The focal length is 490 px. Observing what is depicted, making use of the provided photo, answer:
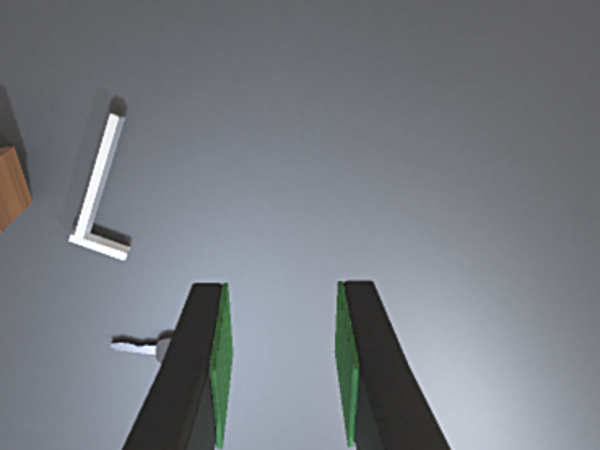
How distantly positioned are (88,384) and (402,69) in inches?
9.10

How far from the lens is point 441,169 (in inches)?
8.52

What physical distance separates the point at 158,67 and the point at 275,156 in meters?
0.06

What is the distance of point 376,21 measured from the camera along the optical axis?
185 mm

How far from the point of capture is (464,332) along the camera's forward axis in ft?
0.86

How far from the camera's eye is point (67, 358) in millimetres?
264

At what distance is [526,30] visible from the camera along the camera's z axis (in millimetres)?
188

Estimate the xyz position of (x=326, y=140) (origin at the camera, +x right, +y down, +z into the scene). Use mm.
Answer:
(11, -36, 208)

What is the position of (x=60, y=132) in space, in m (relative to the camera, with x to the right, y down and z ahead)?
(-0.102, -0.040, 0.203)

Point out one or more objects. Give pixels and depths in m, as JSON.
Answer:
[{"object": "hex key", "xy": [96, 190], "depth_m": 0.210}]

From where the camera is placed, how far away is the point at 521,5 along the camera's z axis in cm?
18.3

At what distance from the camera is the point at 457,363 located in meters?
0.27

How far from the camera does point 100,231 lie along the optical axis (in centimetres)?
22.7
